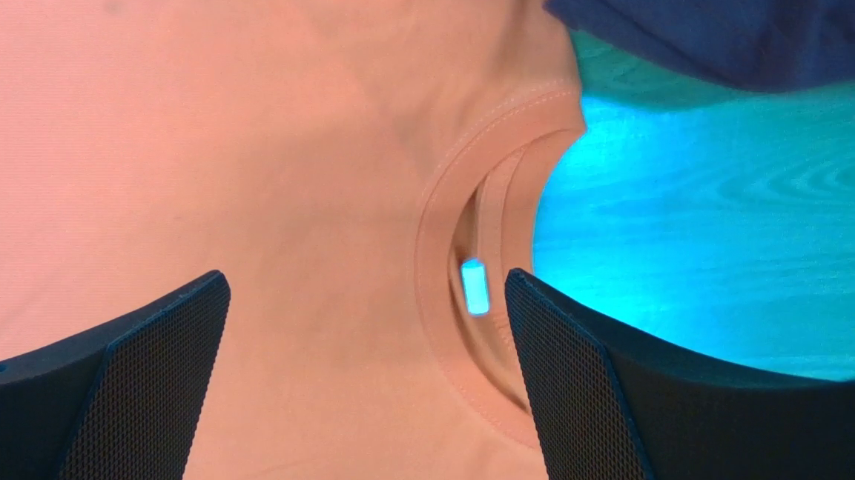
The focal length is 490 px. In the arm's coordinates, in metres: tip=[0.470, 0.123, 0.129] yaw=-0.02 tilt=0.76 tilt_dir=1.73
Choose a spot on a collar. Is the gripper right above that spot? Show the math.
Collar: pixel (440, 238)
Going straight down, the gripper lands at: (409, 230)
Offset right in the image ≈ 0.017 m
Offset up in the image ≈ -0.004 m
Image right, in the arm's axes = (cos(yaw), sin(yaw)) = (cos(-0.02), sin(-0.02)) = (1.000, -0.020)
Image up, in the arm's axes = (-sin(yaw), cos(yaw)) = (0.020, 1.000)
Move = offset right · image right + offset up · image up = 0.017 · (1.000, -0.020) + (-0.004) · (0.020, 1.000) = (0.017, -0.004) m
Goal = tip + move = (0.470, 0.123) + (0.017, -0.004) = (0.487, 0.119) m
Length of the move = √(0.017² + (-0.004)²) = 0.017 m
Lined up (within 0.02 m)? 0.017 < 0.02, so yes
